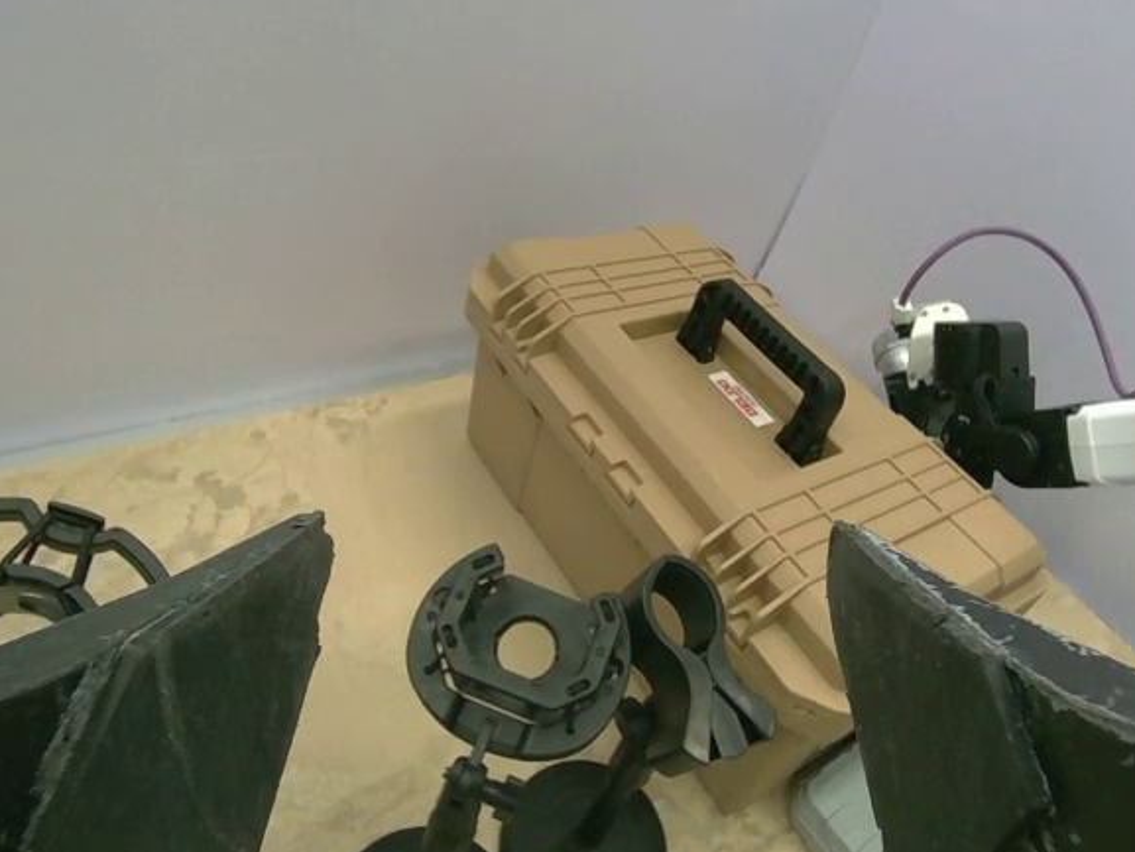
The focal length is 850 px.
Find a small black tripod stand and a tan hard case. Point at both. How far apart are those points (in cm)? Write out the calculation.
Small black tripod stand: pixel (579, 817), depth ≈ 54.4 cm
Tan hard case: pixel (638, 467), depth ≈ 55.7 cm
Offset across the image ≈ 22.9 cm
Depth offset = 55.7 - 54.4 = 1.3 cm
Straight-line distance = √(offset across the image² + depth offset²) = √(22.9² + 1.3²) = 22.9 cm
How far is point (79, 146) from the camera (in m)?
0.56
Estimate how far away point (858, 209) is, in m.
1.01
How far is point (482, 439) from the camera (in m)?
0.77
